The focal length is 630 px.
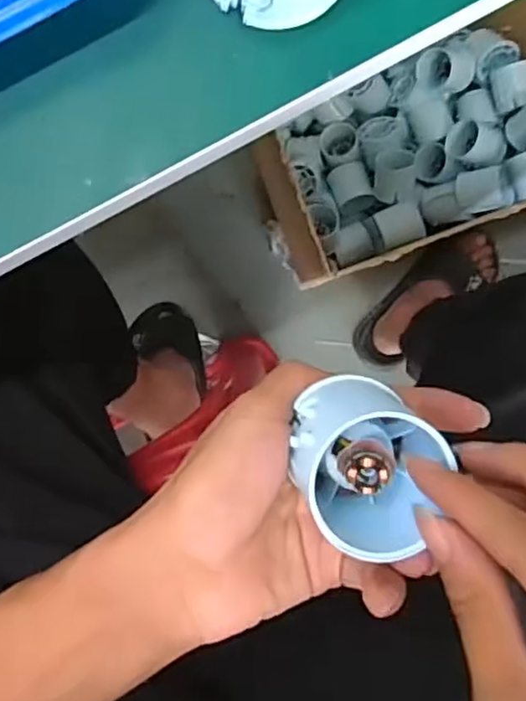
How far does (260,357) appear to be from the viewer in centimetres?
91.2

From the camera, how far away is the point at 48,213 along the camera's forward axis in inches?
8.43

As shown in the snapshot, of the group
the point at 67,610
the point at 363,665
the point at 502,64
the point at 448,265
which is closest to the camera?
the point at 67,610

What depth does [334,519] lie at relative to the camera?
259 millimetres

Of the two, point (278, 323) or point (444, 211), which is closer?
point (444, 211)

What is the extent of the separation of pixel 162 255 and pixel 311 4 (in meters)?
0.743

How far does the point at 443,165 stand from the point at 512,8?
0.678 feet

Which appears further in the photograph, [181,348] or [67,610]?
[181,348]

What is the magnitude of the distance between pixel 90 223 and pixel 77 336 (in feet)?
0.904

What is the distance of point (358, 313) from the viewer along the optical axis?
95.6 centimetres

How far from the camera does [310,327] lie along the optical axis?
96.9 cm

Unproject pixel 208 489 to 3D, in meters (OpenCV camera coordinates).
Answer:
(-0.020, 0.048, 0.231)

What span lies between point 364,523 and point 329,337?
719mm

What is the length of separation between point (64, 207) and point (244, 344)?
71.9 cm

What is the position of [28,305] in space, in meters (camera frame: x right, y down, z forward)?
(-0.170, -0.034, 0.441)

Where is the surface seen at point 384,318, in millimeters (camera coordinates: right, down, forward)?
(174, -51, 930)

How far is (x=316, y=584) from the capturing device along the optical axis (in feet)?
0.869

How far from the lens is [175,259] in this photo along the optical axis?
93.8 cm

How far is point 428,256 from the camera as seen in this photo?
93.3cm

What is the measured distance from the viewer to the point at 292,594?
261 millimetres

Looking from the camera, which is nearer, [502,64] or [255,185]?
[502,64]

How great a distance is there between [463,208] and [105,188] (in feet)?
2.142

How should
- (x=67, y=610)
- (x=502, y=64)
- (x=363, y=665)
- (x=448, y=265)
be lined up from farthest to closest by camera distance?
(x=448, y=265), (x=502, y=64), (x=363, y=665), (x=67, y=610)
